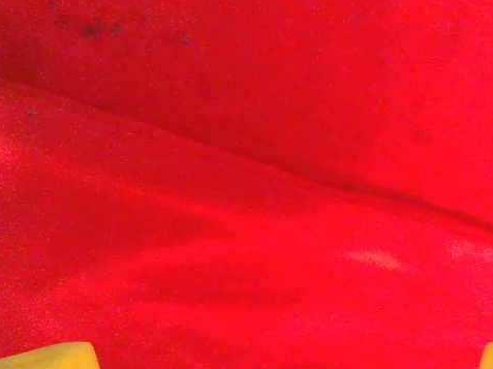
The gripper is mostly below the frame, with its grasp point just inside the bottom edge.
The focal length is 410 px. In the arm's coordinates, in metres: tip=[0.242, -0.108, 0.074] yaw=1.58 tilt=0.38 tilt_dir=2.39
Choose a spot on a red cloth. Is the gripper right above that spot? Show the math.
Red cloth: pixel (312, 310)
Spot straight below the gripper: (246, 285)
Error right in the image ≈ 0.025 m
Error up in the image ≈ -0.012 m
Image right, in the arm's axes = (cos(yaw), sin(yaw)) = (cos(1.58), sin(1.58)) = (-0.009, 1.000)
Image up, in the arm's axes = (-sin(yaw), cos(yaw)) = (-1.000, -0.009)
Move = error right × image right + error up × image up = 0.025 × (-0.009, 1.000) + (-0.012) × (-1.000, -0.009) = (0.012, 0.025) m
New position = tip + move = (0.242, -0.108) + (0.012, 0.025) = (0.254, -0.083) m
Length of the move = √(0.012² + 0.025²) = 0.028 m
Lined up (within 0.02 m)? 0.028 ≥ 0.02, so no
